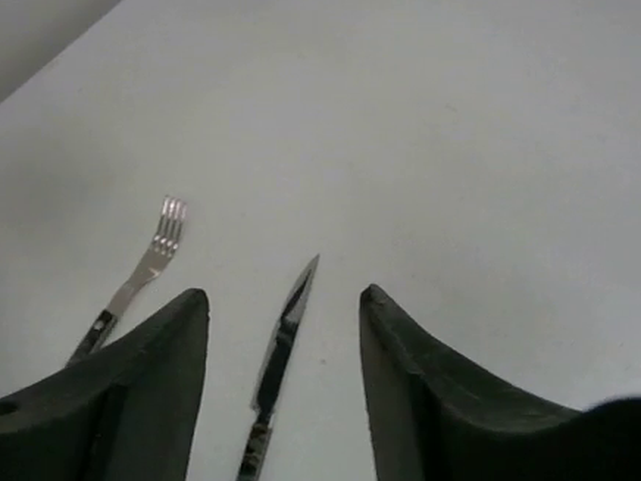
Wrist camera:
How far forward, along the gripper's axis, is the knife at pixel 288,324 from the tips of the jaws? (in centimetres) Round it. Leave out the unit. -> 12
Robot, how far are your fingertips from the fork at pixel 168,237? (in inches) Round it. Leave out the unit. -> 13
